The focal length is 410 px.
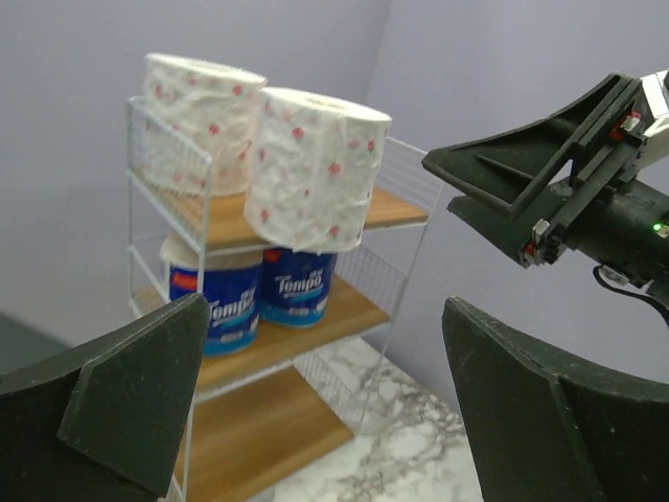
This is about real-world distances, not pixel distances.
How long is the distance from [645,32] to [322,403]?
730 millimetres

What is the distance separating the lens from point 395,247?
0.854m

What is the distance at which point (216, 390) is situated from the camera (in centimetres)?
41.9

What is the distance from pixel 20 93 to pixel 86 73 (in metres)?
0.074

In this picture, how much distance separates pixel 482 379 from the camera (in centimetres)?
11.5

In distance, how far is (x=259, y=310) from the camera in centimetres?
50.9

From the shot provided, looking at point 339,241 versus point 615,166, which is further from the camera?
point 339,241

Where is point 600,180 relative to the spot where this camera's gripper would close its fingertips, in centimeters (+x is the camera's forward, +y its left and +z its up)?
(10.4, -17.1, 6.6)

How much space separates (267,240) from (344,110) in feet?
0.408

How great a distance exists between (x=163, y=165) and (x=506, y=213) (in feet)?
1.013

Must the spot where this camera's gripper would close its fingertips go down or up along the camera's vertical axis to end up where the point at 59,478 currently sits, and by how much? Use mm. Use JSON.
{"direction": "down", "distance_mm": 17}

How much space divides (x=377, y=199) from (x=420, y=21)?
0.413 meters

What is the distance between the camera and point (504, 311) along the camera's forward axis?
0.722 metres

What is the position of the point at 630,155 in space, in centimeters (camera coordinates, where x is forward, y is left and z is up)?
(25.0, -18.1, 6.2)

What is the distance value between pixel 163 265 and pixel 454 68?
1.914 feet

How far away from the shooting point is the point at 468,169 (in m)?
0.273

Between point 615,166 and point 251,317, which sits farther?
point 251,317

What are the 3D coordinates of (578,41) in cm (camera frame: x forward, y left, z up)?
(57.8, -34.5, 30.7)

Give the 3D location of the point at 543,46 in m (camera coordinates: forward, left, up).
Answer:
(0.609, -0.309, 0.315)

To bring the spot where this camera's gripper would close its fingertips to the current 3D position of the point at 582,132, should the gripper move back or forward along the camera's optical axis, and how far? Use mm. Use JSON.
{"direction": "forward", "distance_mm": 86}

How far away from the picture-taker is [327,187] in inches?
12.80

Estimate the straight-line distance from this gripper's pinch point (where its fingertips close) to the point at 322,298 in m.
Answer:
0.367

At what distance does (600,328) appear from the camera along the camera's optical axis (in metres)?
0.622

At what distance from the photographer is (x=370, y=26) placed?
29.86 inches

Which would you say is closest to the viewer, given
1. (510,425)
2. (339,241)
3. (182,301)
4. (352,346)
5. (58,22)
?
(510,425)

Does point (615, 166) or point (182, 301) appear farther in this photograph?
point (615, 166)

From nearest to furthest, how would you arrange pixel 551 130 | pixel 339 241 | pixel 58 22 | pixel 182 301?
pixel 182 301
pixel 551 130
pixel 339 241
pixel 58 22
